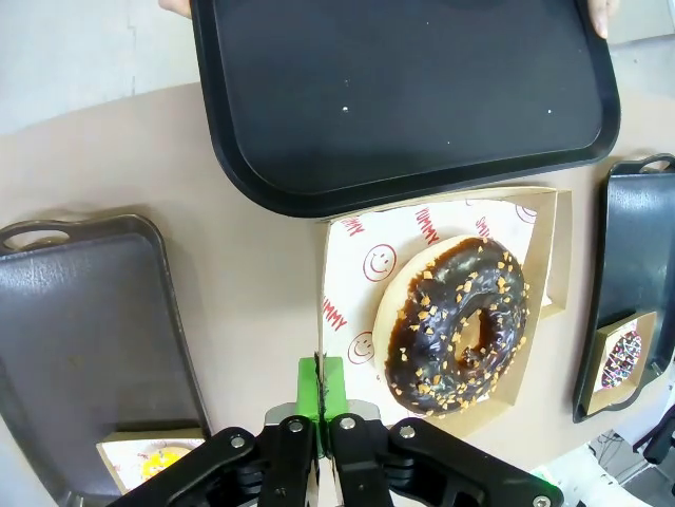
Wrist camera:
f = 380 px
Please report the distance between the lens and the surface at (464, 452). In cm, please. I'd say 8.7 cm.
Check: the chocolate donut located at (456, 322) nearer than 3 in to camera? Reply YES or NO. NO
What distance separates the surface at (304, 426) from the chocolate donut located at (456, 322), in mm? Roughly 83 mm.
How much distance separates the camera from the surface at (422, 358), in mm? About 153 mm.
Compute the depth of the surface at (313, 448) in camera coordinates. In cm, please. 9.6 cm from the camera.
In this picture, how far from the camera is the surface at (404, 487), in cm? Approximately 9.5 cm.
